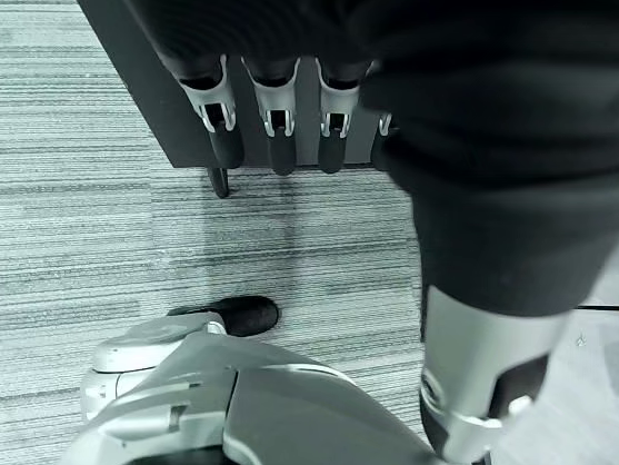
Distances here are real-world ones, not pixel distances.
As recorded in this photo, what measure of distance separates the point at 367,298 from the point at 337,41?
62.9cm

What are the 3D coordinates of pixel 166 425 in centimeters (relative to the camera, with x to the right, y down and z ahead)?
(-5.8, 7.8, 14.2)

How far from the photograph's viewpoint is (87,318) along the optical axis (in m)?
0.580

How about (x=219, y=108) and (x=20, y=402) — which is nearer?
(x=219, y=108)

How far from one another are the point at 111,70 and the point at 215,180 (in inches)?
10.93

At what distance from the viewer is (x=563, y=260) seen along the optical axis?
47 millimetres

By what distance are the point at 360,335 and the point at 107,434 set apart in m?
0.548

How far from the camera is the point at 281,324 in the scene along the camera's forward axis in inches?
24.71

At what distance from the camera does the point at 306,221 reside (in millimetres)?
662

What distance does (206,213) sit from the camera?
634 mm

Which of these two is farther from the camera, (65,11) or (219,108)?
(65,11)

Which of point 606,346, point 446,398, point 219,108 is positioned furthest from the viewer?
point 606,346

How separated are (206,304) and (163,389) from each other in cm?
47.3

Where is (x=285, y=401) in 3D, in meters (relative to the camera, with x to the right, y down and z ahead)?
(-0.009, 0.062, 0.126)

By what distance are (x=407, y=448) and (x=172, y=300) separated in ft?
1.858

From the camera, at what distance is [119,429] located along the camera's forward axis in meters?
0.143

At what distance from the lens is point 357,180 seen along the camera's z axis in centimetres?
69.3

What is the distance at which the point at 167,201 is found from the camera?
626 mm

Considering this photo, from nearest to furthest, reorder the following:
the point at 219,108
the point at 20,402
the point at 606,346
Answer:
the point at 219,108 → the point at 606,346 → the point at 20,402

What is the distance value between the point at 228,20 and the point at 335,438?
0.113 m

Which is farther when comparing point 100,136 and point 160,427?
point 100,136

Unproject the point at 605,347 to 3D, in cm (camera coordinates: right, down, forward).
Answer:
(36.5, 14.2, 40.6)

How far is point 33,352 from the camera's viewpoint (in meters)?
0.560
